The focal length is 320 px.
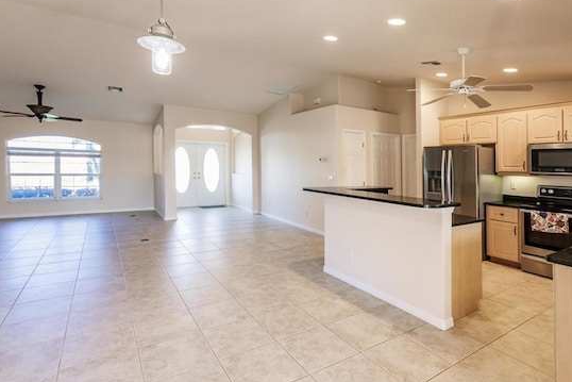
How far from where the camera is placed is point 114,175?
9.80 m

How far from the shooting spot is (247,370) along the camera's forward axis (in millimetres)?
2263

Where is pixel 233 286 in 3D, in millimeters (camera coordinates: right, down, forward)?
(-605, 1114, 3796)

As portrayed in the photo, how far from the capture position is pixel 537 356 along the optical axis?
2262mm

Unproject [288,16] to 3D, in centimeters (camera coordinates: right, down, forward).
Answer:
(3, -193, 341)

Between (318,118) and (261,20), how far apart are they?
3.03 m

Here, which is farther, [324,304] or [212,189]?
[212,189]

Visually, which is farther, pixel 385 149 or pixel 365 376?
pixel 385 149

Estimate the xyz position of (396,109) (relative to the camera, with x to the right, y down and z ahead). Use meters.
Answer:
(2.44, -1.81, 6.77)

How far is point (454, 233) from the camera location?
2797 millimetres

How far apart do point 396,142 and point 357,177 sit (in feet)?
4.34

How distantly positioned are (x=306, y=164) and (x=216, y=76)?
2.61 metres

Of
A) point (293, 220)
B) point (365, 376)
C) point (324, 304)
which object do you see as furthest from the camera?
point (293, 220)

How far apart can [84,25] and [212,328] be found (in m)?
4.48

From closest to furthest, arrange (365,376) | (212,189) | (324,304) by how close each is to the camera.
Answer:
1. (365,376)
2. (324,304)
3. (212,189)

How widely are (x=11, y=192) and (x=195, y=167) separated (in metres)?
4.78

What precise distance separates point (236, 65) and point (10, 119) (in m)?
6.70

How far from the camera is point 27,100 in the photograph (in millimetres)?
7528

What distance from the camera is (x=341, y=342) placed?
2556mm

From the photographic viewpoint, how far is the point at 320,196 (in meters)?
6.51

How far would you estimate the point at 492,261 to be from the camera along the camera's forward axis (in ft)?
14.7

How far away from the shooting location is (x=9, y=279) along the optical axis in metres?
4.22

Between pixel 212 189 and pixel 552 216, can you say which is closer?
pixel 552 216
